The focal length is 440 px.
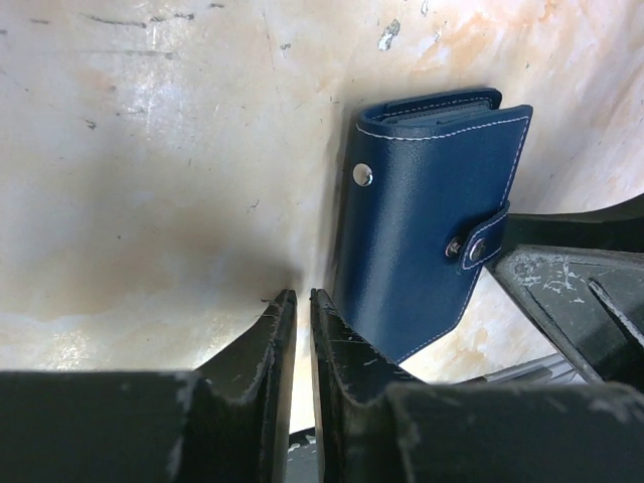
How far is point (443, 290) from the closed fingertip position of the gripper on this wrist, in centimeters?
6.2

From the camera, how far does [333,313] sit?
0.399ft

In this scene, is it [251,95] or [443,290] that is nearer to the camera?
[251,95]

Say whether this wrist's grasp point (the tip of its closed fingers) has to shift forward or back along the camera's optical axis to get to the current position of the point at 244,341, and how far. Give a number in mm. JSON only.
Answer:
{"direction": "back", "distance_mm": 52}

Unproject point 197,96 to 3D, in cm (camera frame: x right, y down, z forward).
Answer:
(-2.8, -3.2, 9.5)

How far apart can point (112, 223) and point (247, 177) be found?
0.04 meters

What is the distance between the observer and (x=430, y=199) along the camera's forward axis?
0.454ft

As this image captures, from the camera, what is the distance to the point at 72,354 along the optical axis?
4.19 inches

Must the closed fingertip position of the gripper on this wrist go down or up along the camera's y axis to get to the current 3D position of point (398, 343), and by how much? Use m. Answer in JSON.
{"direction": "down", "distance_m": 0.021}

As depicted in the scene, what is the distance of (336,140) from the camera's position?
129 millimetres

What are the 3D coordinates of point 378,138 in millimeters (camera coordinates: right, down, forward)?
(15, -28, 120)

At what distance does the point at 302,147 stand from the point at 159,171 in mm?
41

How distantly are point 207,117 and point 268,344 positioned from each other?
54 millimetres

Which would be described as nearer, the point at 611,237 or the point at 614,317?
the point at 614,317

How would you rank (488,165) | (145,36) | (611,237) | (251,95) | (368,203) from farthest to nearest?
(611,237), (488,165), (368,203), (251,95), (145,36)

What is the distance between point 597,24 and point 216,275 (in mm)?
196

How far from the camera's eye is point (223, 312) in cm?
13.4

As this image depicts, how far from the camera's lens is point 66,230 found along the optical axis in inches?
3.57

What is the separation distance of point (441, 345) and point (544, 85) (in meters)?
0.15

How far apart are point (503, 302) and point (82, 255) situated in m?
0.28

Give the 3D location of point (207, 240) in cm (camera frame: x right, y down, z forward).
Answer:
(-3.1, 0.0, 11.6)

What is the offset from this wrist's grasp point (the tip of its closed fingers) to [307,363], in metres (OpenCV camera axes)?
(0.002, 0.031, 0.031)

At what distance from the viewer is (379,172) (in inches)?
4.92

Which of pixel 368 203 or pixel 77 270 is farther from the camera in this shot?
pixel 368 203

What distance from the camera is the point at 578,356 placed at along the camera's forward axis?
0.18 metres

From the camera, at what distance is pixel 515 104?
0.601 feet

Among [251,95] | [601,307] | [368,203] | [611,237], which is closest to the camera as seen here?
[251,95]
